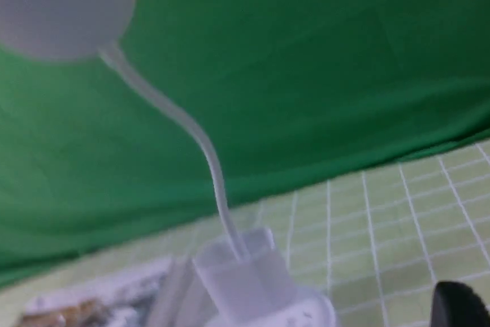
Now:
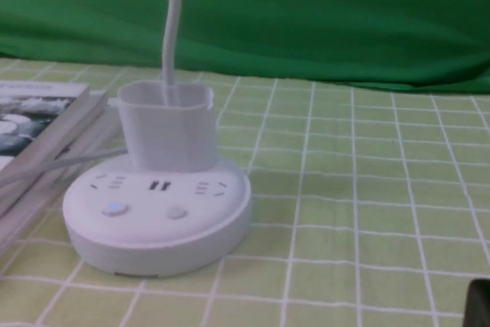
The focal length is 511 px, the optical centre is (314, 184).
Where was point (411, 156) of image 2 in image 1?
[476, 216]
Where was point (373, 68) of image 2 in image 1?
[411, 139]
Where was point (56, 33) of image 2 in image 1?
[135, 215]
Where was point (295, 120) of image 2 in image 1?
[356, 217]
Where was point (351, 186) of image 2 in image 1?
[427, 269]
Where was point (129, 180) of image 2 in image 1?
out of view
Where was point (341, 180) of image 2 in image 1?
[416, 266]
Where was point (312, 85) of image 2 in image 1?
[362, 175]
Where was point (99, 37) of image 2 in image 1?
[169, 205]
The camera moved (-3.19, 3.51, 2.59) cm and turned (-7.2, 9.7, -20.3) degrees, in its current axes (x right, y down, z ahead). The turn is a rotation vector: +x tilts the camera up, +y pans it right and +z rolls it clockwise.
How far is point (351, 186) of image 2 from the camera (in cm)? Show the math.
Match in image 1: (427, 269)
Lens distortion: small
Without the rotation = (427, 269) rotated by (7.2, -9.7, 20.3) degrees = (315, 222)
Disparity in x = 315 - 351 = -36 px
Pixels from centre = 315 - 314 = 1 px
Depth = (focal length * move right - pixels from centre * move ahead) / disparity = (511 * (-3.19) - 1 * 2.59) / (-36) = (-1630.09 - 2.59) / (-36) = -1632.68 / (-36) = 45.4 cm
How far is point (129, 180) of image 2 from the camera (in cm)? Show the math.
Match in image 1: out of view, so can't triangulate
Estimated depth ≈ 39.2 cm
